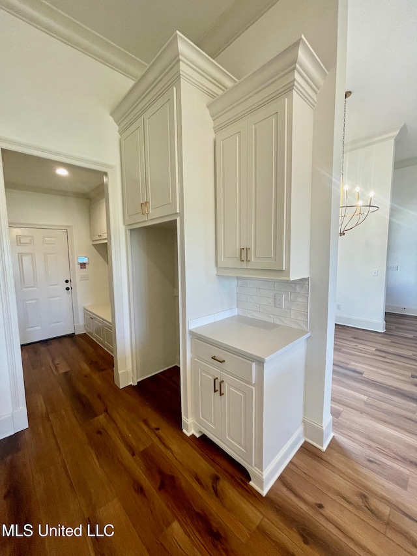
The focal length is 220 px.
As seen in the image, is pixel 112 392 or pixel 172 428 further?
pixel 112 392

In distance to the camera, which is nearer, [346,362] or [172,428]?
[172,428]

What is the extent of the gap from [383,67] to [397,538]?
3868 millimetres

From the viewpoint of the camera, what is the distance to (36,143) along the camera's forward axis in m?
1.87

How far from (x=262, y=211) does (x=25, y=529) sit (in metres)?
2.34

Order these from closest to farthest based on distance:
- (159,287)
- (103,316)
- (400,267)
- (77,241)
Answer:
1. (159,287)
2. (103,316)
3. (77,241)
4. (400,267)

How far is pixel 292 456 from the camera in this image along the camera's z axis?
5.35 ft

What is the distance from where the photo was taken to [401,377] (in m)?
2.56

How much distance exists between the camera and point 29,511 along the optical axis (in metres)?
1.30

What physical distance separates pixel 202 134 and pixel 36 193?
348cm

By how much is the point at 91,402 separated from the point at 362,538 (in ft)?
7.61

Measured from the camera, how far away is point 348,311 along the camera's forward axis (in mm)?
4285

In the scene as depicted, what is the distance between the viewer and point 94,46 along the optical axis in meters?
2.09

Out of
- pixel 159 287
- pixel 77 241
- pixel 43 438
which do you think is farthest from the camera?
pixel 77 241

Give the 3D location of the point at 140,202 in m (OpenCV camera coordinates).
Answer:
(-0.66, -0.73, 2.12)

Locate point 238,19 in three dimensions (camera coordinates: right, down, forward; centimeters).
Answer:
(26, -224, 190)

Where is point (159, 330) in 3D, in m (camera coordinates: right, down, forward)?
(-0.62, 0.66, 2.78)

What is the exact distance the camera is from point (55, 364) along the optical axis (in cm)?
308

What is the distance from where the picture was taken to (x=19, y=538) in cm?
117

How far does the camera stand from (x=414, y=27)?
1.88 m

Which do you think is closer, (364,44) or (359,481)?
(359,481)

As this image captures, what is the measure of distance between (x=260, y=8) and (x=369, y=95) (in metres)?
1.89

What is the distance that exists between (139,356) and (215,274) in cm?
149
